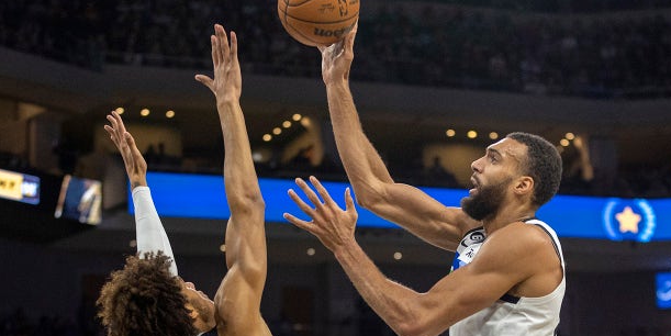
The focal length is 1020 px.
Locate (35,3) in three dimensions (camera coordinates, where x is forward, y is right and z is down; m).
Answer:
(19.95, -5.89, -3.22)

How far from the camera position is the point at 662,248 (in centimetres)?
2185

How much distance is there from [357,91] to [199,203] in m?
4.54

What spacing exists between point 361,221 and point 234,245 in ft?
52.1

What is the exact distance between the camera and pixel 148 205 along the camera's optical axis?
13.4ft

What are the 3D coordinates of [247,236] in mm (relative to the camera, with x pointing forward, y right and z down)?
(3890, -336, 263)

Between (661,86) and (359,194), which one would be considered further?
(661,86)

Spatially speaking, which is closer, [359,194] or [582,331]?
[359,194]

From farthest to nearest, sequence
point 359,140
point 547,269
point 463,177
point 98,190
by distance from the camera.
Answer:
point 463,177 → point 98,190 → point 359,140 → point 547,269

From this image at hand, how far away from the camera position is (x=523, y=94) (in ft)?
73.2

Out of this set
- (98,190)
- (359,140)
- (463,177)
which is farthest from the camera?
(463,177)

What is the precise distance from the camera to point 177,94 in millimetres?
20990

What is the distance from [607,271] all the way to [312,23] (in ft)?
71.5

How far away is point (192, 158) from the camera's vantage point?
71.4ft

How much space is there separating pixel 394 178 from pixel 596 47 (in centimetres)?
724

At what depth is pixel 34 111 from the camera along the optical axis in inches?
820

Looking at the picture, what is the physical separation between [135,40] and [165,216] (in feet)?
13.1

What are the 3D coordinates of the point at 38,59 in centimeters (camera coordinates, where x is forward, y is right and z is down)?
(1912, -558, -204)

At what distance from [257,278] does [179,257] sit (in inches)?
779

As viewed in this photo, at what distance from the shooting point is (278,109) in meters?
21.8

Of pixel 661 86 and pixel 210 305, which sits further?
pixel 661 86

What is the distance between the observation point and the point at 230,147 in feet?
13.3

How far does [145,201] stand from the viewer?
410 cm
